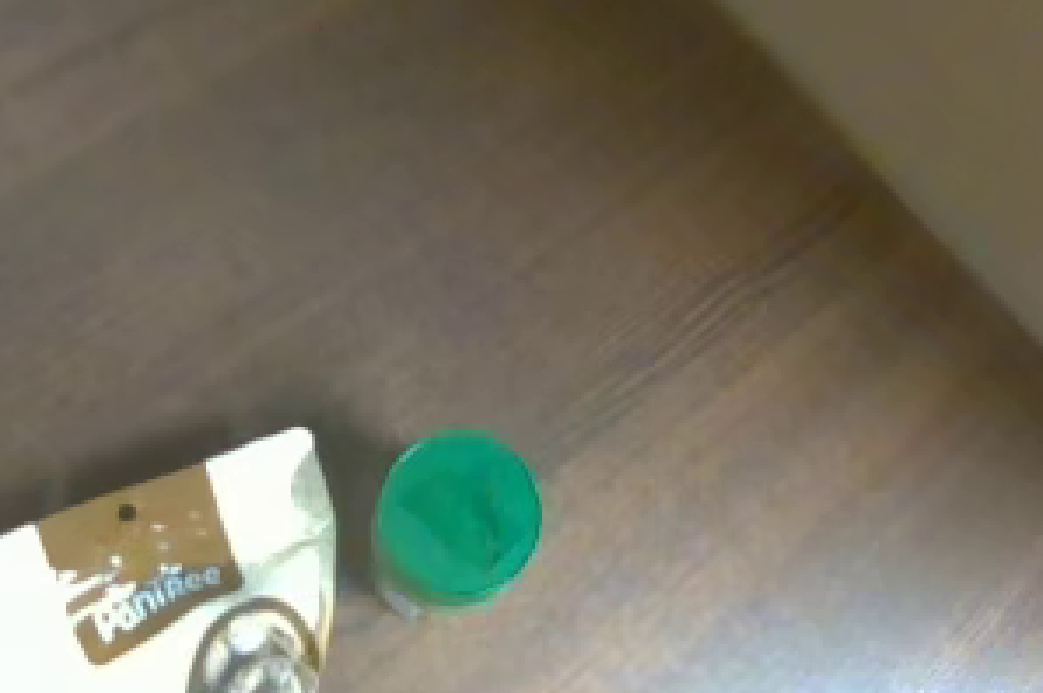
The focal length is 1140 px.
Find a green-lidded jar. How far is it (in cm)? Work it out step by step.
Pixel: (460, 498)
Opposite edges: (458, 432), (458, 607)
Apparent span = 607 − 432 = 175 px
Real span ≈ 6.7 cm
Depth = focal length × real span / apparent span = 1140 × 6.7 / 175 = 43.6 cm
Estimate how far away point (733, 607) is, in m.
0.538
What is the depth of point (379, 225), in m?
0.590
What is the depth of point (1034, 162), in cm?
57.8
